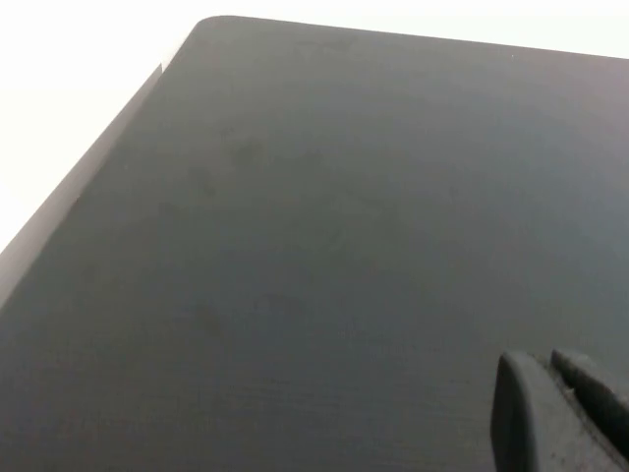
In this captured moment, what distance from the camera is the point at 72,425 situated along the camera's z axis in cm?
23.4

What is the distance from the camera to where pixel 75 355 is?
0.857ft

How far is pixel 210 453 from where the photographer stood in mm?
228

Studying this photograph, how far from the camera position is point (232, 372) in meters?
0.258

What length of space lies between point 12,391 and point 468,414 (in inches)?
7.33

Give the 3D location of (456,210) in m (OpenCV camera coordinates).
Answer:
(0.084, -0.019, 0.360)

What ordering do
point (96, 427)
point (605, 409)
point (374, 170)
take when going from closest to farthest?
point (605, 409) < point (96, 427) < point (374, 170)

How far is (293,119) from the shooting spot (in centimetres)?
44.2

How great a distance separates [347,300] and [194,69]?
0.969 ft

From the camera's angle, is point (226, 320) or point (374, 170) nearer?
point (226, 320)

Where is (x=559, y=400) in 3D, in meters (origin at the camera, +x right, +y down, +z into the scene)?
(0.037, 0.024, 0.093)

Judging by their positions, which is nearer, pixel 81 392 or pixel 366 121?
pixel 81 392

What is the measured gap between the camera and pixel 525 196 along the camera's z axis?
377 millimetres

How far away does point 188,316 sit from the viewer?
0.282 meters

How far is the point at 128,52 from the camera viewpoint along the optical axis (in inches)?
22.39

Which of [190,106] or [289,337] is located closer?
[289,337]

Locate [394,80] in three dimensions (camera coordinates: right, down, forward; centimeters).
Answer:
(6.6, -13.8, 51.2)

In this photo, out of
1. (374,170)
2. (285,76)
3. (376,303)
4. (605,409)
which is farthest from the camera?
(285,76)

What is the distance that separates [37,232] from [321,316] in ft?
0.537

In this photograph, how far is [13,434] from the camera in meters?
0.229

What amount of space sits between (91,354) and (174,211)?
107mm

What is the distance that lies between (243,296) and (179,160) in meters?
0.134

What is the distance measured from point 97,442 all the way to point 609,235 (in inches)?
11.46
